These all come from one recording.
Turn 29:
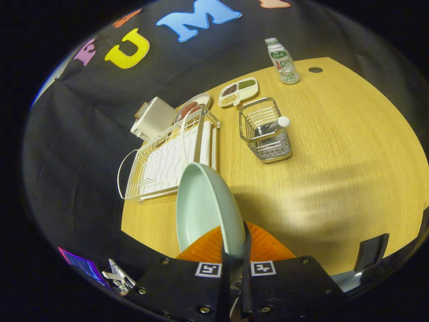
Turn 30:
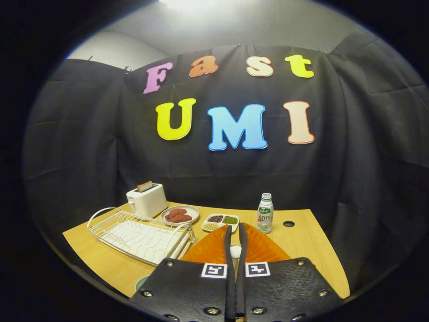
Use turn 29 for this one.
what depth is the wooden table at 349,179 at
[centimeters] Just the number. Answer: 15.5
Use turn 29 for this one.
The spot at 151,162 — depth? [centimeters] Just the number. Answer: 57.6
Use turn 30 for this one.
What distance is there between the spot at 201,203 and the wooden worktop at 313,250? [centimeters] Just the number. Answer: 70.5
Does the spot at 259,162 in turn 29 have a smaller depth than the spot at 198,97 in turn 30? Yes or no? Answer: yes
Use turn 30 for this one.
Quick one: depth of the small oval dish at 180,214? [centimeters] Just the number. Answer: 66.9
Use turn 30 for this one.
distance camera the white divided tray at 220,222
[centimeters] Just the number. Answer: 58.7
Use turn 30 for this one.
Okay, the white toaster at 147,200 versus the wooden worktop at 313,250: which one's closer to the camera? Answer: wooden worktop
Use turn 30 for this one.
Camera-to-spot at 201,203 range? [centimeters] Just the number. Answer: 88.6
